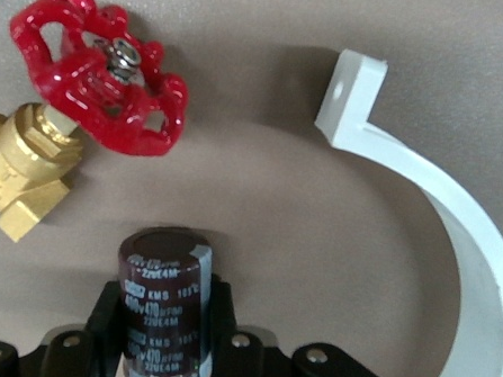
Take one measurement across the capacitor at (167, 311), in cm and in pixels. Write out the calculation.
Real size ≈ 2.6 cm
Edge pixels: (124, 311), (207, 311)
Size in the image = 207 − 124 = 83 px
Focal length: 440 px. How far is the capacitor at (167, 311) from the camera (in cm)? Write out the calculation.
Depth = focal length × real size / size in the image = 440 × 2.6 / 83 = 13.8 cm
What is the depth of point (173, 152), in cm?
14.8
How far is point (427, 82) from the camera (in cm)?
13.9
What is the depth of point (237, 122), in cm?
14.4
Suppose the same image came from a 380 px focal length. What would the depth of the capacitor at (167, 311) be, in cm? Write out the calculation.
Depth = focal length × real size / size in the image = 380 × 2.6 / 83 = 11.9 cm
